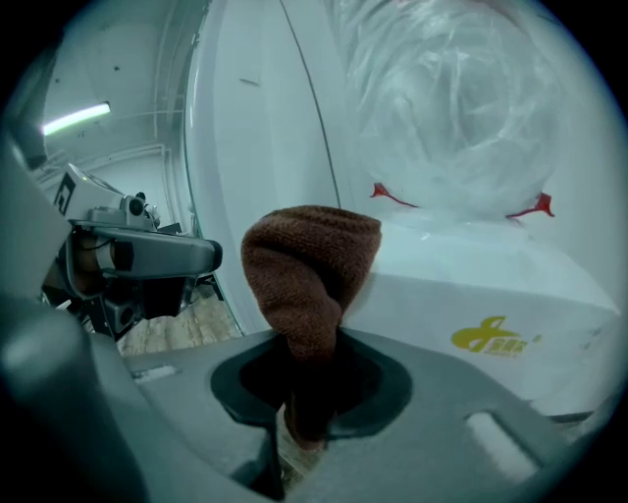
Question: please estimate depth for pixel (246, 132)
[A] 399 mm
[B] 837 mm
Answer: [A] 399 mm

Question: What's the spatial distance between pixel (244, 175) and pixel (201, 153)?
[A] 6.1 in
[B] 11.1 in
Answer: [A] 6.1 in

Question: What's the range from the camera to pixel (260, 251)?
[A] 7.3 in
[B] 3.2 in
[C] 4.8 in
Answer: [B] 3.2 in

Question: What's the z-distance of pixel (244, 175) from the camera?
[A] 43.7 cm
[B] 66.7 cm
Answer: [A] 43.7 cm

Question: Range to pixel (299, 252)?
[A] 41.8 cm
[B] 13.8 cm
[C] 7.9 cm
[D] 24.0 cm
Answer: [C] 7.9 cm

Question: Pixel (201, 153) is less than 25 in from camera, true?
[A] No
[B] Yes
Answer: [B] Yes

